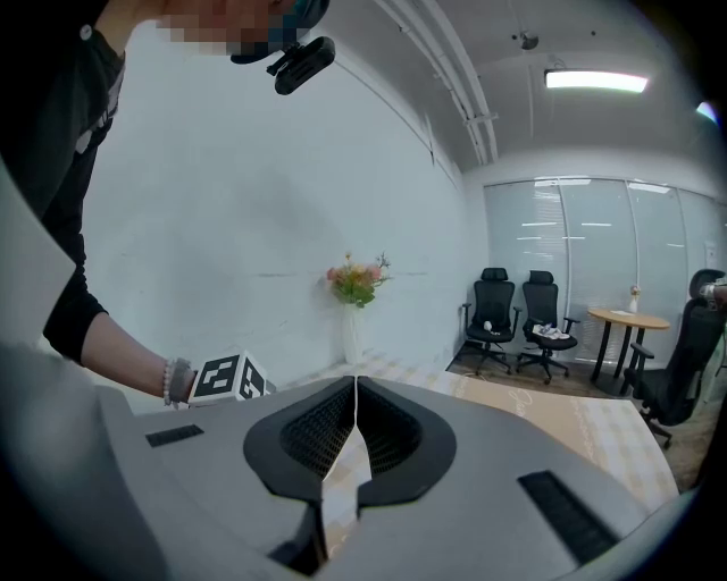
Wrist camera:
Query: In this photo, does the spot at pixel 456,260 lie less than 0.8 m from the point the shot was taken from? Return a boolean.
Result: False
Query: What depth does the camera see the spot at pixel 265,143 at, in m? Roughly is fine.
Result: The camera is separated from the spot at pixel 265,143 by 0.4 m.
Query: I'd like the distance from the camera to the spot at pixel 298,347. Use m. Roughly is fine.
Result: The depth at the spot at pixel 298,347 is 0.5 m.
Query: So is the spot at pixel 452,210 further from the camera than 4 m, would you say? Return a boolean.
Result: False
